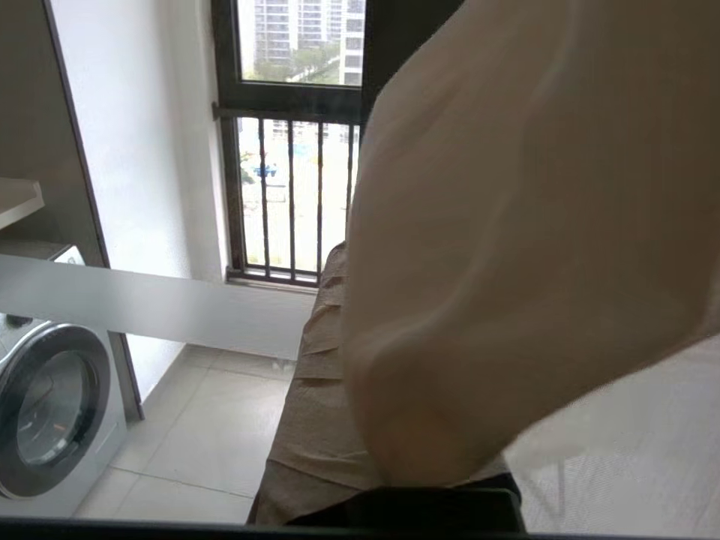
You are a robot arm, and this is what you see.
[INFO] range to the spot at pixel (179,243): 77.4in.
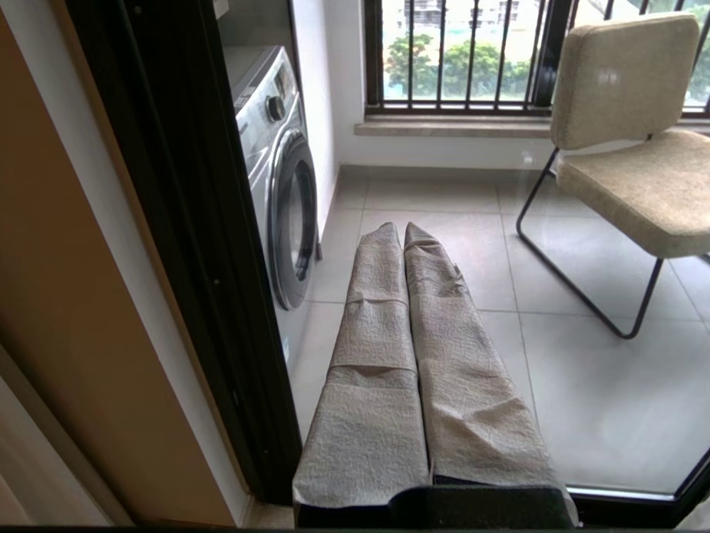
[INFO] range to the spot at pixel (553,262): 71.5in.
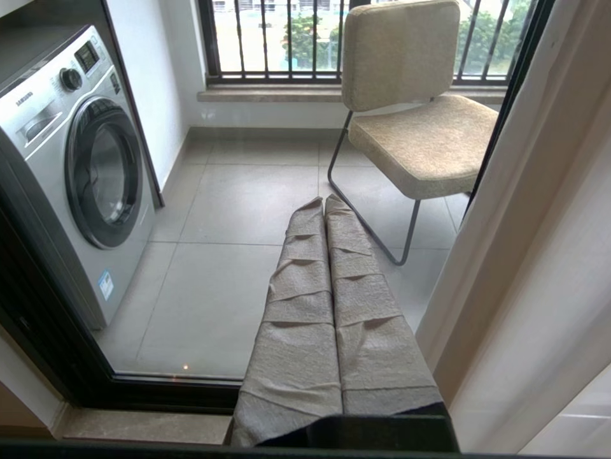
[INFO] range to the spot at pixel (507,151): 15.4in.
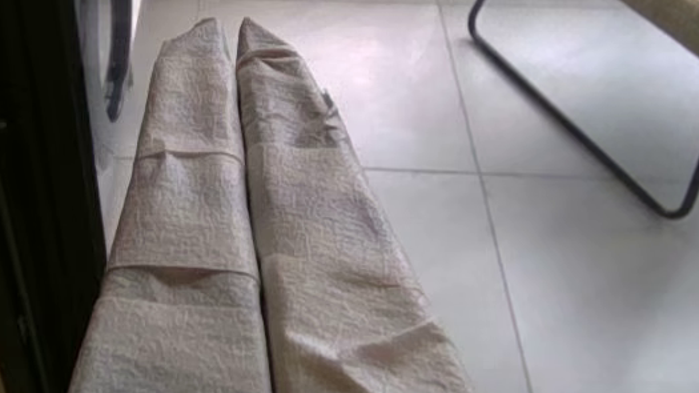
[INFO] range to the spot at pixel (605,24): 82.4in.
